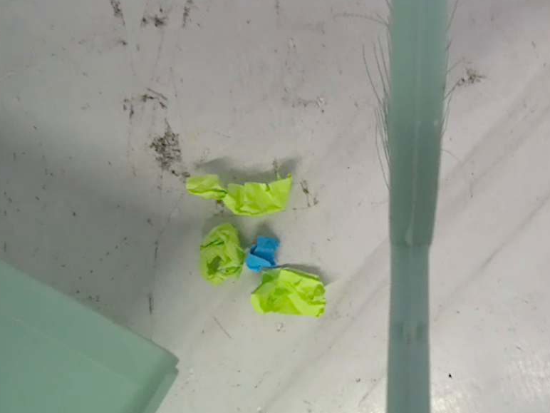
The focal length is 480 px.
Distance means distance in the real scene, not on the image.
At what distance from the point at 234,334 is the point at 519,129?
0.583 ft

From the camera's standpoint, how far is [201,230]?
26.7cm

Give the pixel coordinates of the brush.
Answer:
(416,99)

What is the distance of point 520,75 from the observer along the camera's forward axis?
0.704 feet

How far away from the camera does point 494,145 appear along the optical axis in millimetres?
221

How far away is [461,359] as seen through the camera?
0.769 feet

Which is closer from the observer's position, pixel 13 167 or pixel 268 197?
pixel 268 197

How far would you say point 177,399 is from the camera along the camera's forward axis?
0.916 ft

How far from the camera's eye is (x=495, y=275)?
22.6 cm

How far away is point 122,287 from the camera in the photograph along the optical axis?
281 mm

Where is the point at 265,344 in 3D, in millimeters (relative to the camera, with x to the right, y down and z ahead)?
(-2, 68, 263)

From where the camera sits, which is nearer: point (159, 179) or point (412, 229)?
point (412, 229)

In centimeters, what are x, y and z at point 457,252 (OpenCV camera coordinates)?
(9.3, 2.2, 23.0)

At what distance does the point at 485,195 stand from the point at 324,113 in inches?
3.53

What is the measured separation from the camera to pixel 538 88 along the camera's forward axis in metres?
0.212

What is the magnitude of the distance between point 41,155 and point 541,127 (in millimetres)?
254

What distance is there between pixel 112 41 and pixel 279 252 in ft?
0.419
